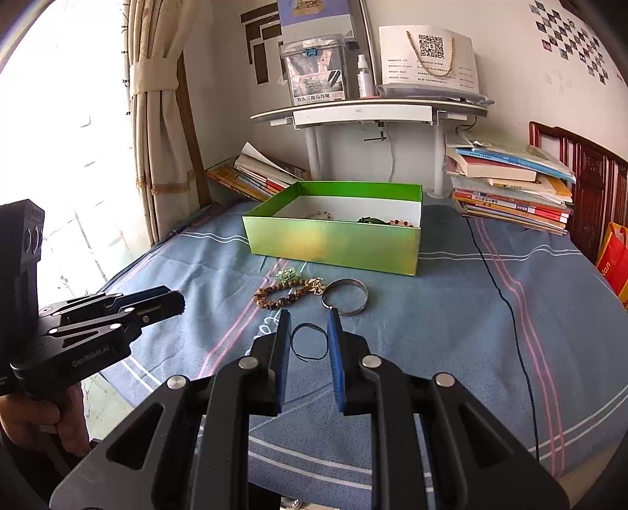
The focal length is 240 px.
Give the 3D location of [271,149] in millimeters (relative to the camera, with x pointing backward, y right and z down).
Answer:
(-725, -126, -343)

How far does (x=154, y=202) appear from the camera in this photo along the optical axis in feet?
1.594

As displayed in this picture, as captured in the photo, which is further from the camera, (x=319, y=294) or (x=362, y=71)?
(x=362, y=71)

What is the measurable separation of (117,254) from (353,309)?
0.614 metres

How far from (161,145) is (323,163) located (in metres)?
0.460

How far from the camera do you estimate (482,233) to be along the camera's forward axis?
1.221 feet

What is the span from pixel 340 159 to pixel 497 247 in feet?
1.660

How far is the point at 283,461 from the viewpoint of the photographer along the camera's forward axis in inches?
5.35

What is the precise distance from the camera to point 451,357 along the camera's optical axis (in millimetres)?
194

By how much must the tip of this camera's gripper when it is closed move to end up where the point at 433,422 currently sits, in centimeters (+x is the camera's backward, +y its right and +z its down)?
(7.4, 3.7, 1.6)

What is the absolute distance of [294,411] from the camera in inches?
6.94

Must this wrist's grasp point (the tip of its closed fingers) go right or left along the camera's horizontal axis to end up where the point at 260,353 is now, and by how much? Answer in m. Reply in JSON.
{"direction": "left", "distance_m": 0.020}

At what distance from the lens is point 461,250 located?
34.2 centimetres

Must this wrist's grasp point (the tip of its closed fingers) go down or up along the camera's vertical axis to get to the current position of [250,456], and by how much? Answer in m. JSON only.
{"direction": "down", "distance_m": 0.125}

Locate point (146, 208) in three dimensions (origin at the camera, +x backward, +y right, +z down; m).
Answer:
(-0.483, -0.398, -0.114)

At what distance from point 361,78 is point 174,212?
0.566 metres

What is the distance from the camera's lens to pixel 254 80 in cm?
60.7

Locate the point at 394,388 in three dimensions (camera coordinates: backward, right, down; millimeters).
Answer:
(-64, 26, 42)

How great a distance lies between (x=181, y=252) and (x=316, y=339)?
37.0 cm

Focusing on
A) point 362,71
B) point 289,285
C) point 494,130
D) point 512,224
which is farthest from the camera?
point 494,130

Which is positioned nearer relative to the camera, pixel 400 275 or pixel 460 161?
pixel 400 275

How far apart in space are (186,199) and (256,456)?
1.982ft

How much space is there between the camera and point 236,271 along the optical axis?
37.7cm

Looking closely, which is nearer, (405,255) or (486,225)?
(405,255)

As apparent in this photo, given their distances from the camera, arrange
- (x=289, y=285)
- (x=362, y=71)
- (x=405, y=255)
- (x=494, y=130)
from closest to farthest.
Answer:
(x=405, y=255)
(x=289, y=285)
(x=362, y=71)
(x=494, y=130)

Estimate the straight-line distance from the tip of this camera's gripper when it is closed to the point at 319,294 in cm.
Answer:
17.9

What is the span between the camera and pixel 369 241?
1.019 feet
